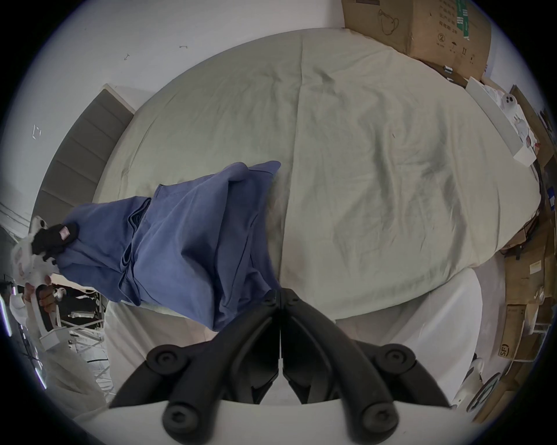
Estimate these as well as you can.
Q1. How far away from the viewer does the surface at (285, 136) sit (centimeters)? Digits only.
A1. 20.1

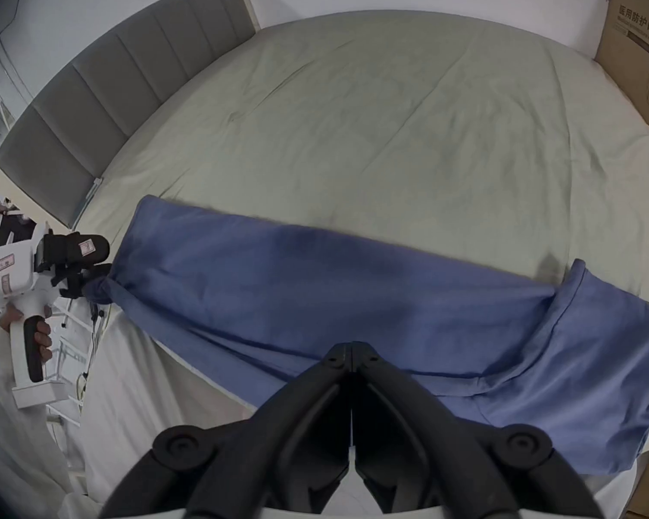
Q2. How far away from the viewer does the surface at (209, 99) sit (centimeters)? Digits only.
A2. 45.1

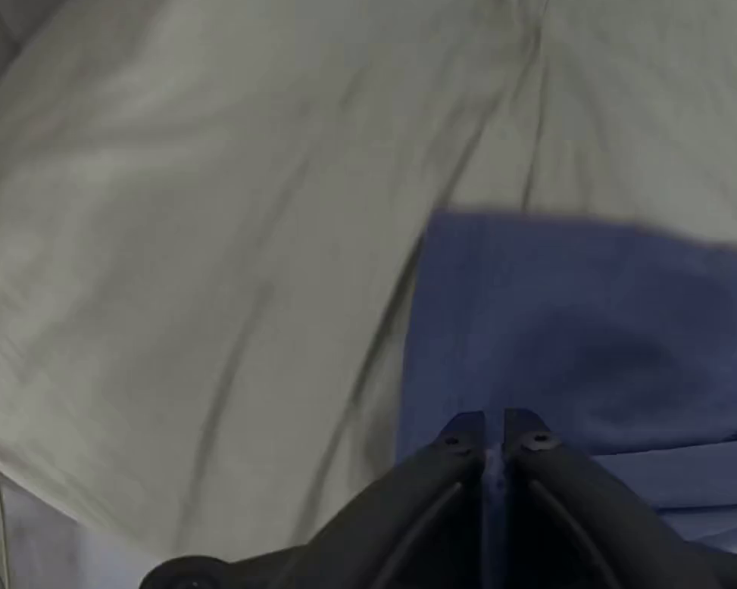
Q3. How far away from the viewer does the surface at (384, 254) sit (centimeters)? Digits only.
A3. 18.9

